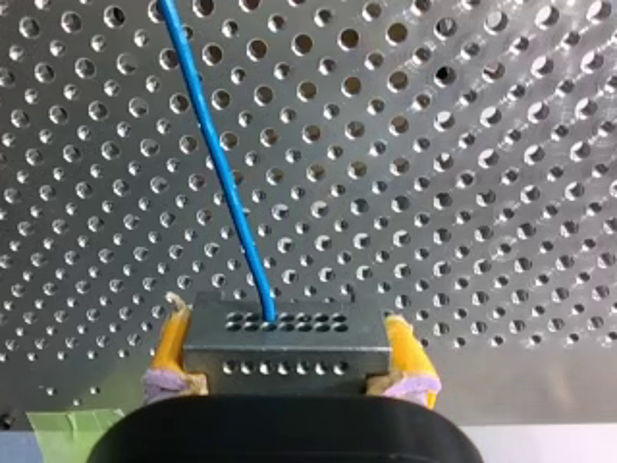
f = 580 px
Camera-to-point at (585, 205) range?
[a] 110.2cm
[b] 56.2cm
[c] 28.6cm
[c] 28.6cm

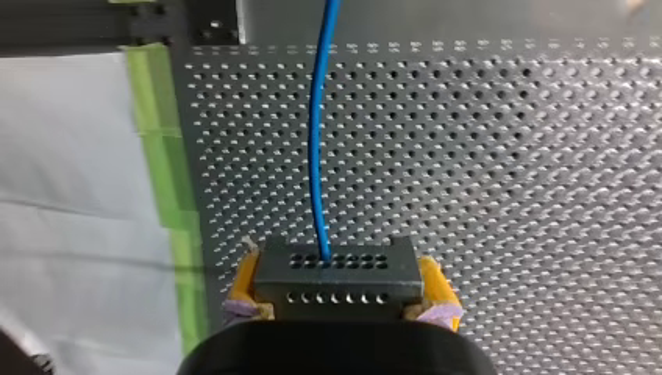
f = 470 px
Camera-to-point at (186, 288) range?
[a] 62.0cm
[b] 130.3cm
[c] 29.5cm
[a] 62.0cm

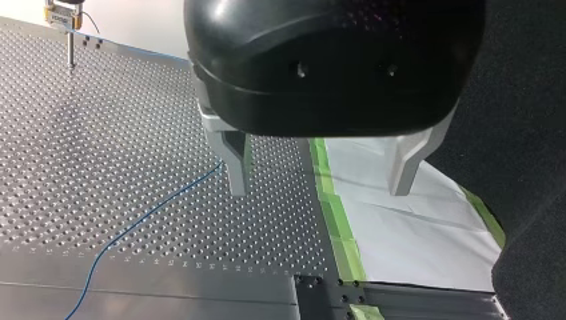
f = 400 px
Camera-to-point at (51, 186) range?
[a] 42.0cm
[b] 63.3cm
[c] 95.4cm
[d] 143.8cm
[b] 63.3cm

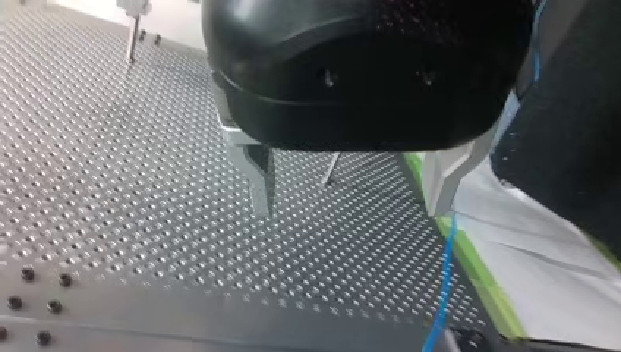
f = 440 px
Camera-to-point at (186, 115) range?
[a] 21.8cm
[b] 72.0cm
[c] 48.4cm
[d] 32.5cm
[b] 72.0cm

